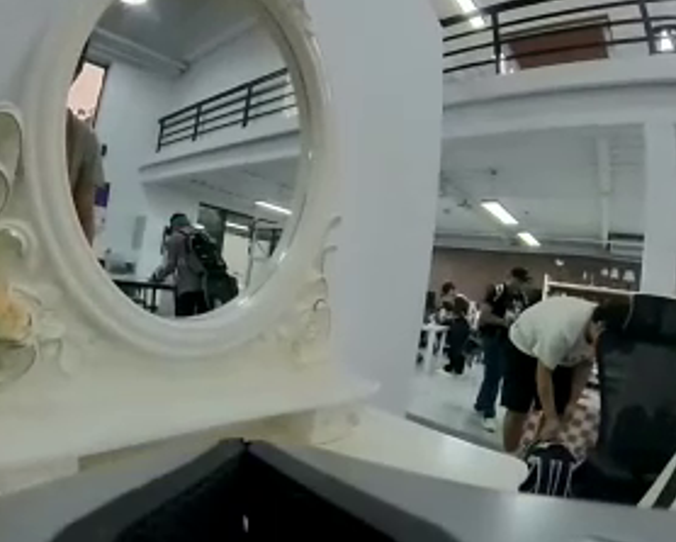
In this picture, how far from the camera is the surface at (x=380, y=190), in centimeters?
Roughly 95.1 cm.
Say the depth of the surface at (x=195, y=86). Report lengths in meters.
It's 0.549 m away.
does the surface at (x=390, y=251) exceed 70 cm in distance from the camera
Yep
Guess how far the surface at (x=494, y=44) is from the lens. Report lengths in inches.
About 119.6 in.
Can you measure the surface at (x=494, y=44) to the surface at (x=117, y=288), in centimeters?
Roughly 376.3 cm.
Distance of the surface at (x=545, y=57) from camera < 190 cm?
Nope
